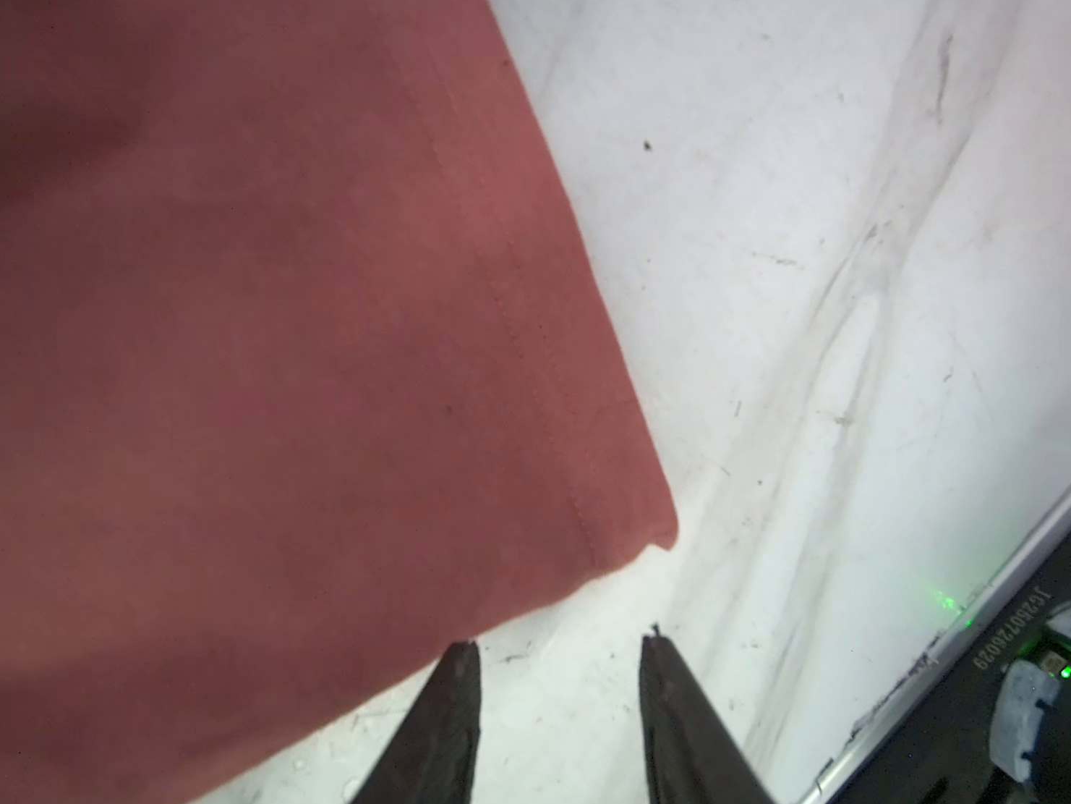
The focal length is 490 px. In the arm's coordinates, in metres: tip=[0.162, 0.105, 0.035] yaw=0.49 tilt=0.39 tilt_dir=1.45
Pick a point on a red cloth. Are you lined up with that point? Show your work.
Red cloth: at (259, 436)
Going straight down, the gripper lands at: (537, 598)
Gap right in the picture ≈ -0.058 m
Gap up in the picture ≈ 0.041 m
Picture right, in the arm's axes = (cos(yaw), sin(yaw)) = (cos(0.49), sin(0.49)) = (0.882, 0.471)
Picture up, in the arm's axes = (-sin(yaw), cos(yaw)) = (-0.471, 0.882)
Move = gap right × picture right + gap up × picture up = -0.058 × (0.882, 0.471) + 0.041 × (-0.471, 0.882) = (-0.070, 0.009) m
Goal = tip + move = (0.162, 0.105) + (-0.070, 0.009) = (0.092, 0.114) m
Length of the move = √((-0.070)² + 0.009²) = 0.071 m
Lined up (within 0.02 m)? 0.071 ≥ 0.02, so no
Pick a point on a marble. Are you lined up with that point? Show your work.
Marble: at (910, 273)
Going straight down, the gripper lands at: (537, 598)
Gap right in the picture ≈ 0.108 m
Gap up in the picture ≈ 0.076 m
Picture right, in the arm's axes = (cos(yaw), sin(yaw)) = (cos(0.49), sin(0.49)) = (0.882, 0.471)
Picture up, in the arm's axes = (-sin(yaw), cos(yaw)) = (-0.471, 0.882)
Move = gap right × picture right + gap up × picture up = 0.108 × (0.882, 0.471) + 0.076 × (-0.471, 0.882) = (0.059, 0.118) m
Goal = tip + move = (0.162, 0.105) + (0.059, 0.118) = (0.221, 0.223) m
Length of the move = √(0.059² + 0.118²) = 0.132 m
Lined up (within 0.02 m)? 0.132 ≥ 0.02, so no
